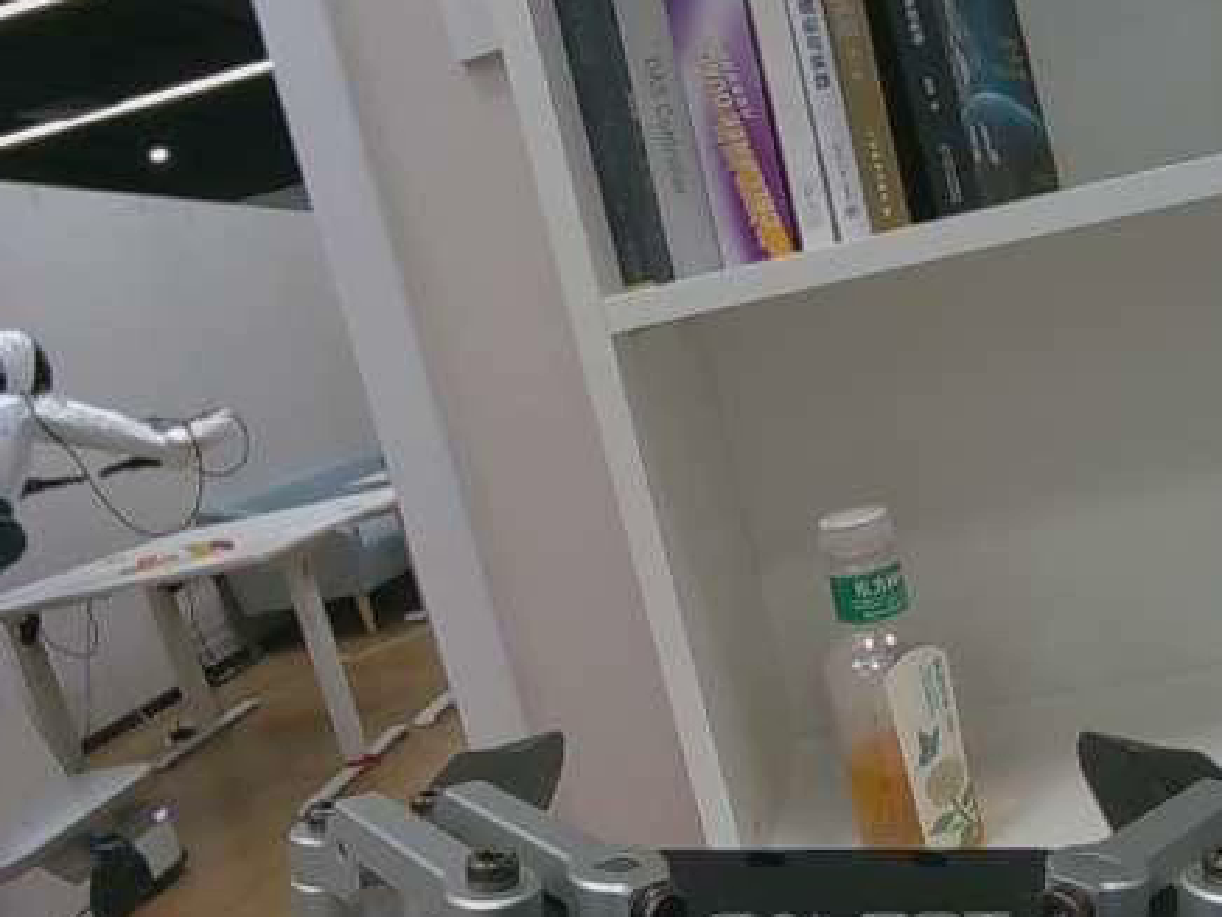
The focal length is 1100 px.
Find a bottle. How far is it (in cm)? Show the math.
Position in the image: (889, 682)
Opposite edges: (831, 695), (946, 670)
Apparent span = sqrt((946 - 831)**2 + (695 - 670)**2) = 118 px
Physical span ~ 6.2 cm
Distance from the camera = focal length * physical span / apparent span = 1100 * 6.2 / 118 = 57.8 cm
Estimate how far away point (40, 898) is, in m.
2.313
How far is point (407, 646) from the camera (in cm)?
449.9
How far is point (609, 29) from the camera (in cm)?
58.1
